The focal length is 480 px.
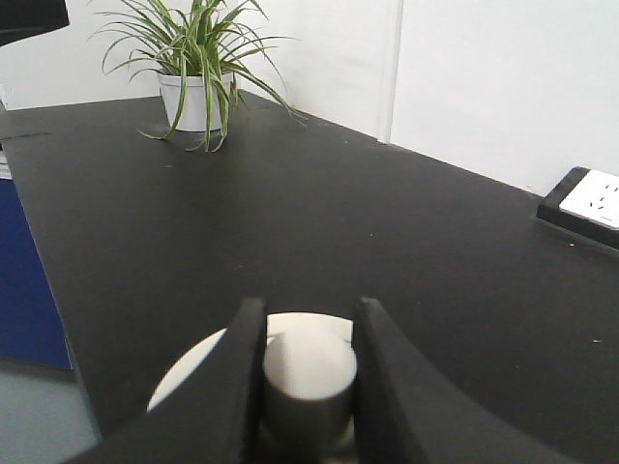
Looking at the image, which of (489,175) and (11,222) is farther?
(11,222)

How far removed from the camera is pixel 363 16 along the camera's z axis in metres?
1.073

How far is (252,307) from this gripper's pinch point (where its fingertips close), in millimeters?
15

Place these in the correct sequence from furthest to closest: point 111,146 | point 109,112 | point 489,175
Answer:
1. point 109,112
2. point 111,146
3. point 489,175

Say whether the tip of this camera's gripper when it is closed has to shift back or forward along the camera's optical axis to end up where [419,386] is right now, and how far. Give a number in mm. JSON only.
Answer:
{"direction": "back", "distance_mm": 42}

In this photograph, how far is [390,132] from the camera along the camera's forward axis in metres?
1.088

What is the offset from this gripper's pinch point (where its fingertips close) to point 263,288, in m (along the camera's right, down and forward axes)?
(-0.050, 0.055, 0.423)

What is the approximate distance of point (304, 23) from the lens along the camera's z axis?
1264mm

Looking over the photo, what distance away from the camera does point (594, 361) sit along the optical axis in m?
0.443

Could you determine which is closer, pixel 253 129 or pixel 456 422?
pixel 456 422

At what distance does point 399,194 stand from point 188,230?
0.357m

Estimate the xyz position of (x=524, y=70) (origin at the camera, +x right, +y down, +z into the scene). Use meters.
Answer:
(0.361, -0.240, 0.784)

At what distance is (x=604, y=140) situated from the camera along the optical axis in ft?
2.322

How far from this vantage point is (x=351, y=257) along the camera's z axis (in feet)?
2.007

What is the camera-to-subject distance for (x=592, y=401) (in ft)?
1.308

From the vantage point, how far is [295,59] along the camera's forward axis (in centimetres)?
133.9

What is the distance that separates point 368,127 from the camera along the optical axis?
114.4cm

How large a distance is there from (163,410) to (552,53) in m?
0.830

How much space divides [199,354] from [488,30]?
85.2 centimetres

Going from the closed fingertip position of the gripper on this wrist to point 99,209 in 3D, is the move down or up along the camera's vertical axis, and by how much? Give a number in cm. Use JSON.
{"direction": "up", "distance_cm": 3.9}

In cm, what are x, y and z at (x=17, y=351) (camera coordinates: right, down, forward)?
(-82.4, 39.1, 136.0)

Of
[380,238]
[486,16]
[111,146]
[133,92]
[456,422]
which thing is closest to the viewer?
[456,422]

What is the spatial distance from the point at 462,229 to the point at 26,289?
1113mm

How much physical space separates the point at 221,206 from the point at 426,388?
2.263 feet

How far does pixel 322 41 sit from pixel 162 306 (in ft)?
2.998

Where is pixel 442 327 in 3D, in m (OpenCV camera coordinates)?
(0.140, 0.116, 0.486)

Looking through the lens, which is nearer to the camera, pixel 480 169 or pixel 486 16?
pixel 486 16
